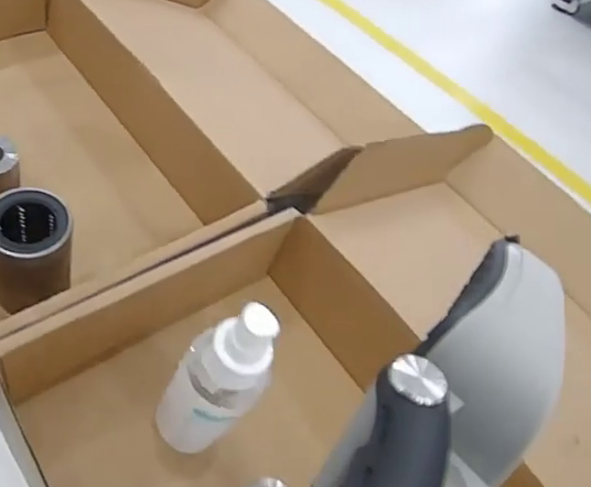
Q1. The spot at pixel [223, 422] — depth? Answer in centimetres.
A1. 26.5

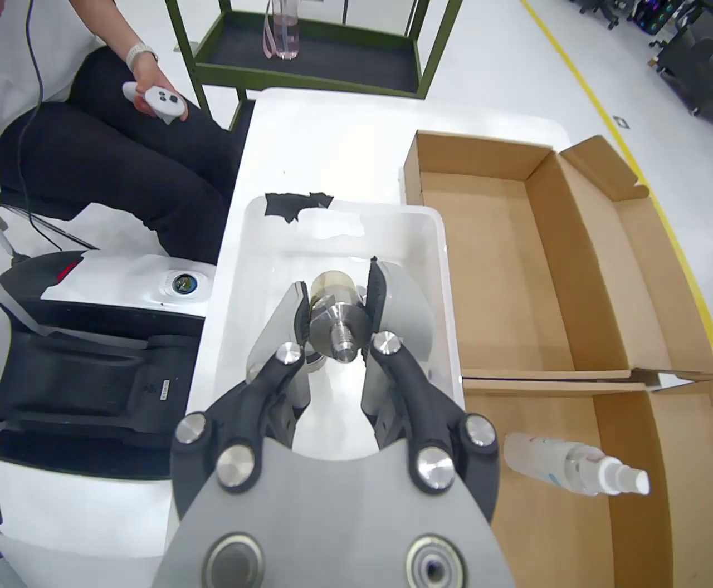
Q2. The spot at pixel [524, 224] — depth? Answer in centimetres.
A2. 39.1

